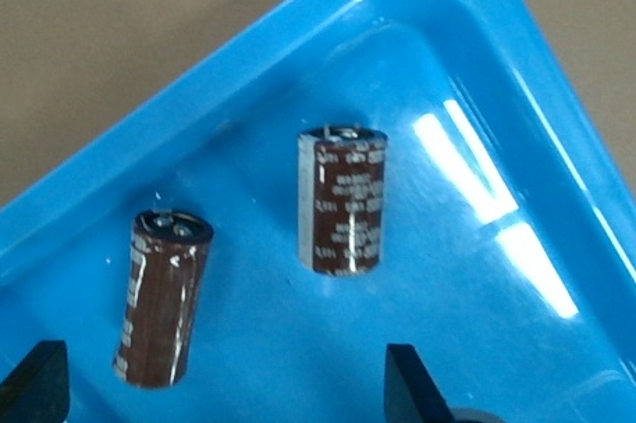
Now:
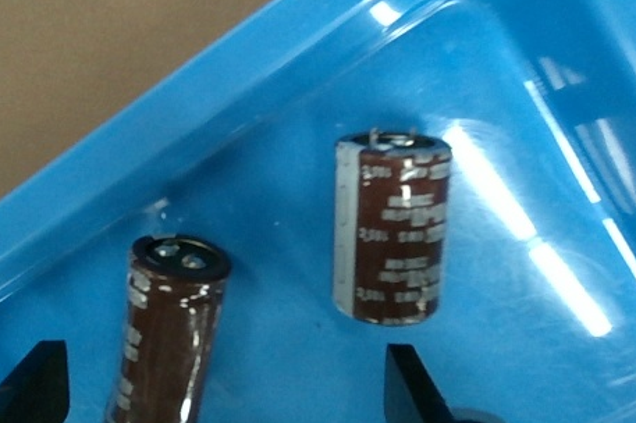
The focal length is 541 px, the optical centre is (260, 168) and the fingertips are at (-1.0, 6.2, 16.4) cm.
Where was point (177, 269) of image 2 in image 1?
[169, 235]
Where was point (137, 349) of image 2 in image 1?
[136, 298]
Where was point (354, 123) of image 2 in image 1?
[314, 119]
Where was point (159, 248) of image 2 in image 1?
[156, 219]
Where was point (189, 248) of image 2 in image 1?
[179, 220]
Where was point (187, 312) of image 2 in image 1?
[177, 269]
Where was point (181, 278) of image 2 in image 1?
[173, 242]
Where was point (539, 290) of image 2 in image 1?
[463, 250]
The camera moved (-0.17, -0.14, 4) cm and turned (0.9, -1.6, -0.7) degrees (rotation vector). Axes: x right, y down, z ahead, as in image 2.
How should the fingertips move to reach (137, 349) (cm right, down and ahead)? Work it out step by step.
Same point in image 1: (136, 298)
Lens distortion: small
With the camera's turn undone = (136, 298) rotated by (-0.9, 1.6, 0.7) degrees = (150, 305)
Shift in y = 305 - 349 = -44 px
Pixels from centre = 305 - 168 = 137 px
Depth = (focal length × move down - pixels from centre × move ahead) / shift = (541 × (-0.14) - 137 × 4) / (-44) = (-75.74 - 548) / (-44) = -623.74 / (-44) = 14.2 cm
Right of the camera = (x - centre x) × depth / focal length = (137 - 260) × 14.2 / 541 = -3.2 cm
Down from the camera = (y - centre y) × depth / focal length = (349 - 168) × 14.2 / 541 = 4.8 cm
Offset = (right, down, depth) - fingertips = (-3.2, 4.8, 14.2) - (-1.0, 6.2, 16.4) = (-2.2, -1.4, -2.2) cm
Would closing now pinch that exact spot? maybe
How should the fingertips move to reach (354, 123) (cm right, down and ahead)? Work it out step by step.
Same point in image 1: (314, 119)
Lens distortion: small
With the camera's turn undone = (314, 119) rotated by (-0.9, 1.6, 0.7) degrees = (330, 128)
Shift in x = 330 - 354 = -24 px
Pixels from centre = 330 - 260 = 70 px
Depth = (focal length × move right - pixels from centre × move ahead) / shift = (541 × (-0.17) - 70 × 4) / (-24) = (-91.97 - 280) / (-24) = -371.97 / (-24) = 15.5 cm
Right of the camera = (x - centre x) × depth / focal length = (354 - 260) × 15.5 / 541 = 2.7 cm
Down from the camera = (y - centre y) × depth / focal length = (123 - 168) × 15.5 / 541 = -1.3 cm
Offset = (right, down, depth) - fingertips = (2.7, -1.3, 15.5) - (-1.0, 6.2, 16.4) = (3.7, -7.5, -0.9) cm
Would closing now pinch that exact spot? no
